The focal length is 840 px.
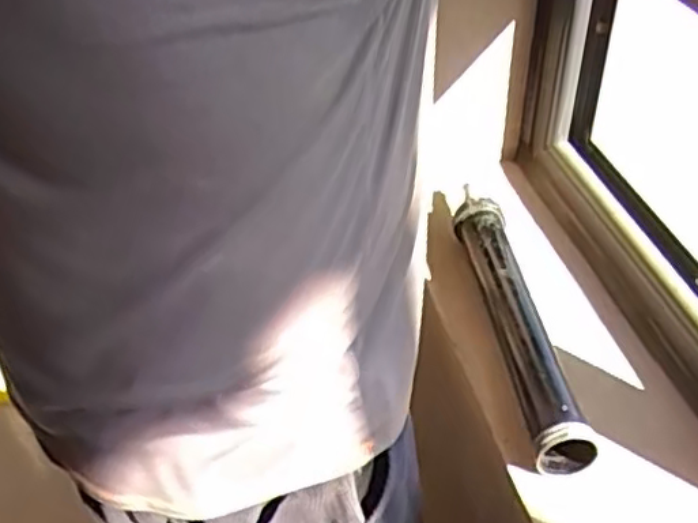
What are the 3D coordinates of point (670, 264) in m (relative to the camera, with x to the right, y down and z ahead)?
(0.353, 0.004, 0.904)

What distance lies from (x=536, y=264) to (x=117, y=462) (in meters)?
0.620

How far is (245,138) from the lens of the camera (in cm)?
48.1

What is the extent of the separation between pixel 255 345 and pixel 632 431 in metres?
0.471

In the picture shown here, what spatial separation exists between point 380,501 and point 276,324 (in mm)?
246

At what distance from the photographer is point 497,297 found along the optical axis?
92.5 cm

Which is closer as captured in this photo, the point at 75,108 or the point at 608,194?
the point at 75,108

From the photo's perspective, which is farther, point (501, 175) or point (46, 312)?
point (501, 175)

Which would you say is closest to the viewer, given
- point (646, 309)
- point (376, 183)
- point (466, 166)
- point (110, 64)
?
point (110, 64)

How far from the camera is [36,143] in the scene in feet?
1.571

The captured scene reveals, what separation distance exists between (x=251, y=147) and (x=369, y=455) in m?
0.316

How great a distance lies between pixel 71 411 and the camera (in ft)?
2.089

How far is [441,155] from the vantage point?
105.1 centimetres

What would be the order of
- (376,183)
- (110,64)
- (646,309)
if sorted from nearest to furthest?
(110,64), (376,183), (646,309)

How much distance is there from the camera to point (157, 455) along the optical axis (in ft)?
2.089

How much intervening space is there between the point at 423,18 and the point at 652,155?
0.824 meters

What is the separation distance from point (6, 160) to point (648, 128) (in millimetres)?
977

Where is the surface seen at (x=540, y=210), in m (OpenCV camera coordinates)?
(0.249, -0.066, 1.081)

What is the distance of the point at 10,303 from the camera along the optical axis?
2.013 ft

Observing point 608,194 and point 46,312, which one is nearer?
point 46,312

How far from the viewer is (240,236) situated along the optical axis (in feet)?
1.714

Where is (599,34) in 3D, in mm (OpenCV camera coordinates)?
(336, -303, 1119)

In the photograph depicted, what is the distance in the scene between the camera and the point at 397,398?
707mm
